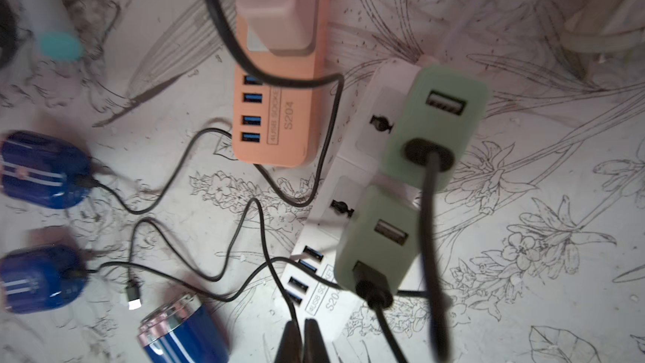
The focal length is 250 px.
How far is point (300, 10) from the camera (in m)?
0.104
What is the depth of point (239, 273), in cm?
20.4
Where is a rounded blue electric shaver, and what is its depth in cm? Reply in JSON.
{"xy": [40, 170], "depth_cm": 19.8}
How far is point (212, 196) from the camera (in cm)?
20.1
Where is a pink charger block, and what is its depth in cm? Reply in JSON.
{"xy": [277, 19], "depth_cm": 10.3}
